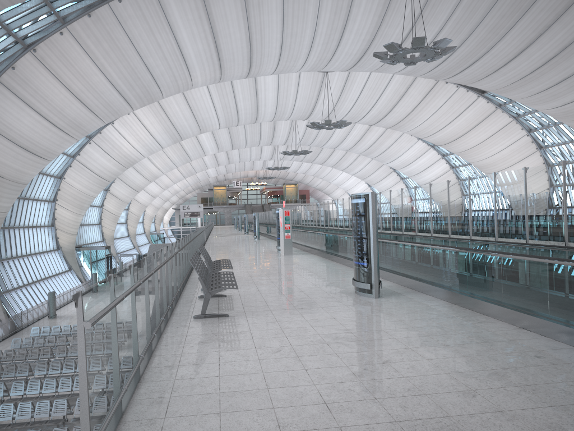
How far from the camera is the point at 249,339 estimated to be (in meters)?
6.14

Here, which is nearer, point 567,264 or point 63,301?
point 567,264

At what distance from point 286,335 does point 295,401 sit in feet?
7.43

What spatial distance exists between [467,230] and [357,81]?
37.3 metres

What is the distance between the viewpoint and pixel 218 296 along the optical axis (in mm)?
9575

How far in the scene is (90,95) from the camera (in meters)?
28.4

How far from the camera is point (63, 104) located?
27906 mm

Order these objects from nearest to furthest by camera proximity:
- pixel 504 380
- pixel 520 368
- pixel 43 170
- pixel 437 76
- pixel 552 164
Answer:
pixel 504 380
pixel 520 368
pixel 552 164
pixel 437 76
pixel 43 170

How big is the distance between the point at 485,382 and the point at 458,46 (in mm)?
31259

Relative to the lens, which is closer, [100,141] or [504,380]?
[504,380]

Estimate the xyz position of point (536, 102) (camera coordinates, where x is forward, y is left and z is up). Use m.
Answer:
(37.46, -18.78, 8.47)

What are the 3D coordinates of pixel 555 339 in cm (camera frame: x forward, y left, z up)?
(558, -302, -139)

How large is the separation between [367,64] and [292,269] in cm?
2449

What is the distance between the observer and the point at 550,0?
28006 mm

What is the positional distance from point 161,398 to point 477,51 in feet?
108

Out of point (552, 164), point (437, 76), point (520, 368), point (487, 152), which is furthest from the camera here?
point (487, 152)

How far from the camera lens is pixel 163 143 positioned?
49.0 metres

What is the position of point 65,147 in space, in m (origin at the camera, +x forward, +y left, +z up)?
(31.92, 14.23, 4.37)

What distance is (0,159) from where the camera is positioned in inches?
1103

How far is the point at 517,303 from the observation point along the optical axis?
6.46 meters

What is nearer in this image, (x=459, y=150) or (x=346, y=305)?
(x=346, y=305)

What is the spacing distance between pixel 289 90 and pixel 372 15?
58.9 feet

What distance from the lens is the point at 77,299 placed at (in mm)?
3116
